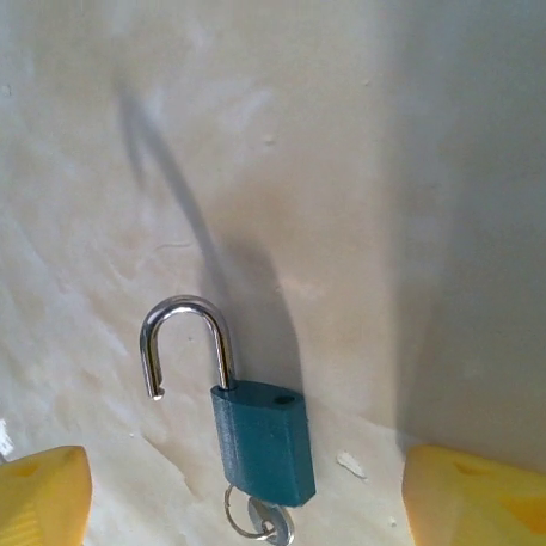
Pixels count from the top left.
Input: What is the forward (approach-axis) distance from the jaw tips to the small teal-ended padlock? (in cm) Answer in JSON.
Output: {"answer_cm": 1.4}
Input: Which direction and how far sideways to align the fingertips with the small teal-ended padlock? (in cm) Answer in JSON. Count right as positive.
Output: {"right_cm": 0.3}
